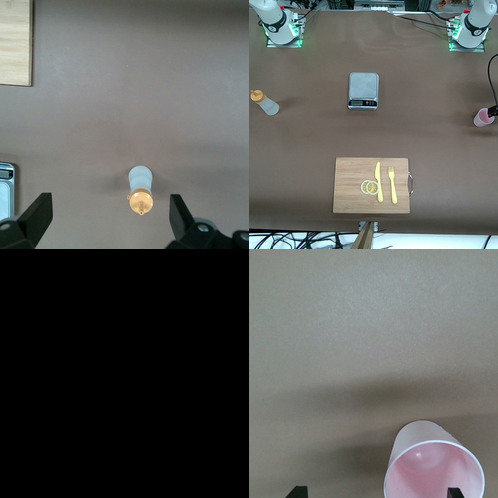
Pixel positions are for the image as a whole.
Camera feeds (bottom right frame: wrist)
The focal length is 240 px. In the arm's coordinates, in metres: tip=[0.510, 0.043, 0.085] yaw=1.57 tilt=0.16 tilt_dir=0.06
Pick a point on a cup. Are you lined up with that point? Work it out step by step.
Cup: at (432, 484)
Spot straight below the gripper: (382, 438)
Offset right in the image ~ 0.048 m
Offset up in the image ~ -0.035 m
Image right, in the arm's axes = (cos(yaw), sin(yaw)) = (cos(1.57), sin(1.57)) = (0.001, 1.000)
Image up, in the arm's axes = (-sin(yaw), cos(yaw)) = (-1.000, 0.001)
Move = offset right * image right + offset up * image up = 0.048 * (0.001, 1.000) + (-0.035) * (-1.000, 0.001) = (0.035, 0.048) m
Goal = tip + move = (0.510, 0.043) + (0.035, 0.048) = (0.545, 0.091) m
Length of the move = sqrt(0.035**2 + 0.048**2) = 0.059 m
Lined up (within 0.02 m)? 0.059 >= 0.02, so no
